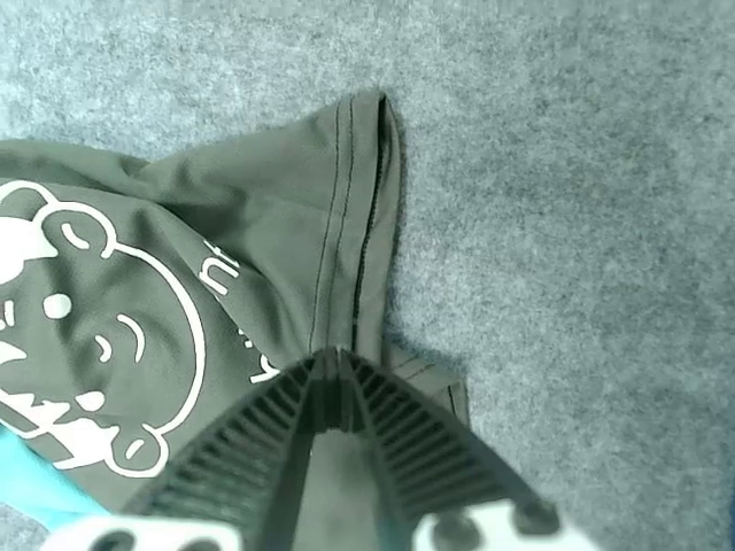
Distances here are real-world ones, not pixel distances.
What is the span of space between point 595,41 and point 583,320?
0.122 metres

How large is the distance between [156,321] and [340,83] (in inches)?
5.10

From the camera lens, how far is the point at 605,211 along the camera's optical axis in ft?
0.757

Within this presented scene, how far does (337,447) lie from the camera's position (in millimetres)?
232

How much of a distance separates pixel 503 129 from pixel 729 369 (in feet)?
0.494

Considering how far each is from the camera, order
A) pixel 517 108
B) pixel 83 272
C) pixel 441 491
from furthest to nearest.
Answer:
pixel 517 108, pixel 83 272, pixel 441 491

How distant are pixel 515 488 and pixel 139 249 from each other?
0.177 meters

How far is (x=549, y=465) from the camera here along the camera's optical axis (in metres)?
0.246

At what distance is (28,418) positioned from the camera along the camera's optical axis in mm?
215

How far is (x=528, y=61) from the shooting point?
22.5cm

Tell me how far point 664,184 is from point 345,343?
0.156 meters

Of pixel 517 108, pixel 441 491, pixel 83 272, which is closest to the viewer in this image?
pixel 441 491

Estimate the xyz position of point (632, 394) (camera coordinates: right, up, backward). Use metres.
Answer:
(0.123, -0.054, -0.240)

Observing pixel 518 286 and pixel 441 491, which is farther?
pixel 518 286

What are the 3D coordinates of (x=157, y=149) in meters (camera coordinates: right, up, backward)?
(-0.095, 0.058, -0.238)

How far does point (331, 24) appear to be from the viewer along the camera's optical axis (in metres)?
0.228

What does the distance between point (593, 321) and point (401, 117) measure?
0.127m

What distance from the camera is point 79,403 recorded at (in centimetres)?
21.3

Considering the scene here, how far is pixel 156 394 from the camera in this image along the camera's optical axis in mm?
215

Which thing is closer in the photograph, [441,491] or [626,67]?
[441,491]

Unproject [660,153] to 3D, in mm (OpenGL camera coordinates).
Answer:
(128, 54, -227)

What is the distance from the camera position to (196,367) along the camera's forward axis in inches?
8.44
